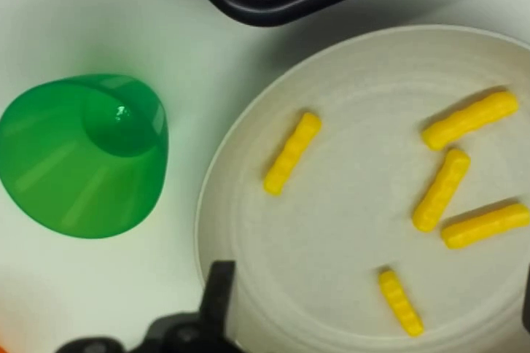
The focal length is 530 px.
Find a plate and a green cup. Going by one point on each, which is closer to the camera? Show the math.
Plate: at (310, 239), depth ≈ 34.8 cm
Green cup: at (83, 133), depth ≈ 27.7 cm
Comparison: 27.7 < 34.8
Closer: green cup
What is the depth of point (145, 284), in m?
0.369
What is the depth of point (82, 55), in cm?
29.9
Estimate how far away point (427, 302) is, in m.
0.370
